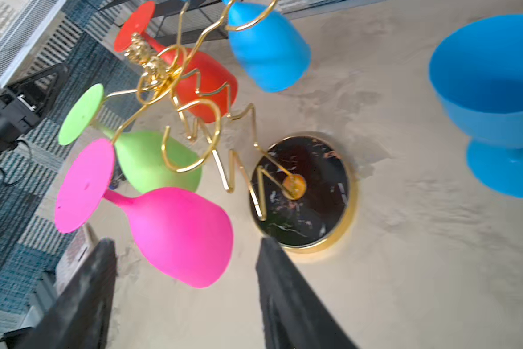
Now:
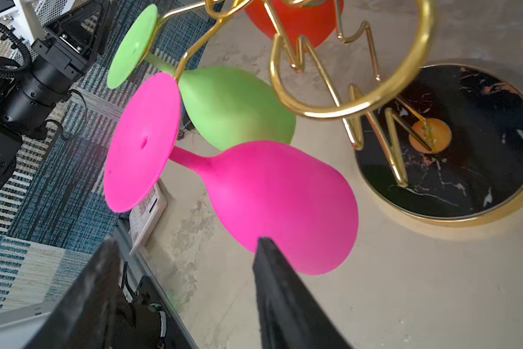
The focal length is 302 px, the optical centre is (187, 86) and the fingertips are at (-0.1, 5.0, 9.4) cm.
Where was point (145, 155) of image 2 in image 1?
[86, 195]
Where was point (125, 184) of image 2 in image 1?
[71, 214]
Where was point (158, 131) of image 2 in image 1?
[98, 178]
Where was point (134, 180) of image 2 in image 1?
[78, 211]
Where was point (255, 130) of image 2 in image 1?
[169, 179]
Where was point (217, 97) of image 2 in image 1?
[143, 154]
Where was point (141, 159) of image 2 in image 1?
[84, 197]
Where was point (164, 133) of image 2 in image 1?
[101, 179]
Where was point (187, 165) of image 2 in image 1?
[116, 202]
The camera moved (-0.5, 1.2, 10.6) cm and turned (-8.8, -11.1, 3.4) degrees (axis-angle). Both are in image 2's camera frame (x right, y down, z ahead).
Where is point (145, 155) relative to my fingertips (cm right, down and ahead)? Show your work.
In image 1: (86, 195)
Lens distortion: small, but non-square pixels can throw off triangulation
Depth ≈ 16.3 cm
Right of the camera ≈ -2.3 cm
Down from the camera ≈ 3.5 cm
From the fingertips = (right, down, depth) - fingertips = (-2.3, 3.5, 16.3) - (-0.1, 5.0, 9.4) = (-2.2, -1.5, 6.9) cm
If I closed now, would that point be between the fingertips? no
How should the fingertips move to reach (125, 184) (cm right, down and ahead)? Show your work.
In image 1: (71, 214)
Lens distortion: small, but non-square pixels can throw off triangulation
Depth ≈ 16.2 cm
Right of the camera ≈ -3.3 cm
Down from the camera ≈ 4.9 cm
From the fingertips = (right, down, depth) - fingertips = (-3.3, 4.9, 16.2) - (-0.1, 5.0, 9.4) = (-3.2, -0.1, 6.8) cm
If I closed now, would that point be between the fingertips? no
